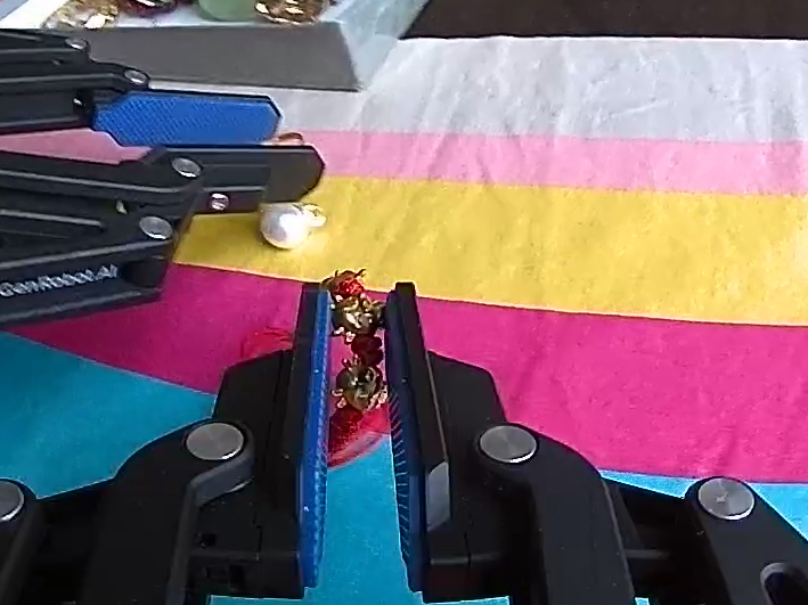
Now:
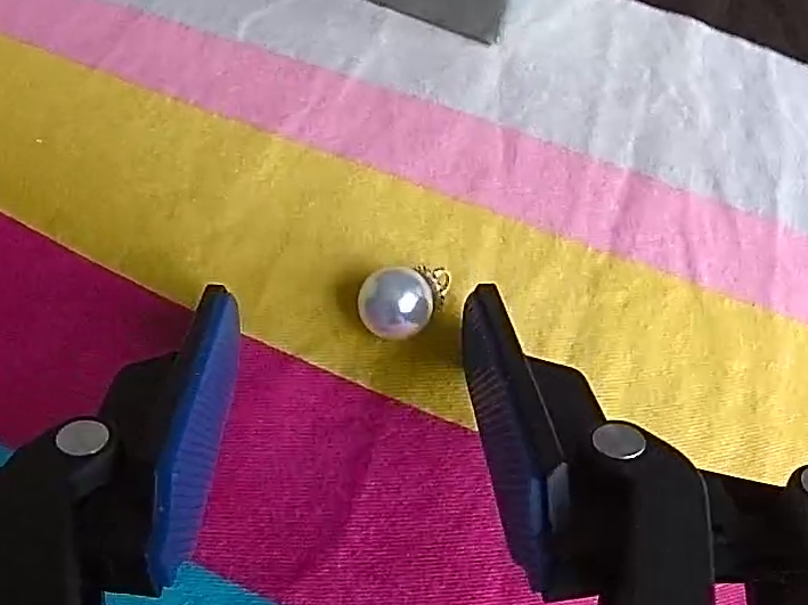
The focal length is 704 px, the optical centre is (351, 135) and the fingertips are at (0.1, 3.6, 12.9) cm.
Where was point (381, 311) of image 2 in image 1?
[276, 232]
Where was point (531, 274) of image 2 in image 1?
[373, 202]
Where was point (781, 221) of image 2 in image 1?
[558, 134]
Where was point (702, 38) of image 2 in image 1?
[509, 45]
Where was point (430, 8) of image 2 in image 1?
[316, 80]
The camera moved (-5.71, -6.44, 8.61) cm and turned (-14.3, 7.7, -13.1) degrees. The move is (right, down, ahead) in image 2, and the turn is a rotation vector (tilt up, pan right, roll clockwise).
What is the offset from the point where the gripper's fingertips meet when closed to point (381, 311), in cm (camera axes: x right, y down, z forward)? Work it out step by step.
In image 1: (276, 232)
Lens distortion: small
Corrected for the turn = (276, 232) rotated by (14.3, -7.7, 13.1) degrees = (178, 26)
Parallax in y = 26 - 311 = -285 px
Pixels from centre = 26 - 135 = -109 px
Depth = (focal length * move down - pixels from centre * move ahead) / parallax = (704 * (-6.44) - (-109) * 8.61) / (-285) = (-4533.76 - (-938.49)) / (-285) = -3595.27 / (-285) = 12.6 cm
Right of the camera = (x - centre x) * depth / focal length = (381 - 351) * 12.6 / 704 = 0.5 cm
Down from the camera = (y - centre y) * depth / focal length = (311 - 135) * 12.6 / 704 = 3.1 cm
Offset = (right, down, depth) - fingertips = (0.5, 3.1, 12.6) - (0.1, 3.6, 12.9) = (0.4, -0.5, -0.3) cm
Would the fingertips close on that exact spot? yes
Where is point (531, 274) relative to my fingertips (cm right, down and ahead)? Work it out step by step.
In image 1: (373, 202)
Lens distortion: small
Corrected for the turn = (373, 202) rotated by (14.3, -7.7, 13.1) degrees = (283, 19)
Parallax in y = 19 - 274 = -255 px
Pixels from centre = 19 - 135 = -116 px
Depth = (focal length * move down - pixels from centre * move ahead) / parallax = (704 * (-6.44) - (-116) * 8.61) / (-255) = (-4533.76 - (-998.76)) / (-255) = -3535 / (-255) = 13.9 cm
Right of the camera: about 3.7 cm
Down from the camera: about 2.8 cm
Offset = (right, down, depth) - fingertips = (3.7, 2.8, 13.9) - (0.1, 3.6, 12.9) = (3.6, -0.8, 1.0) cm
Would the fingertips close on that exact spot? maybe
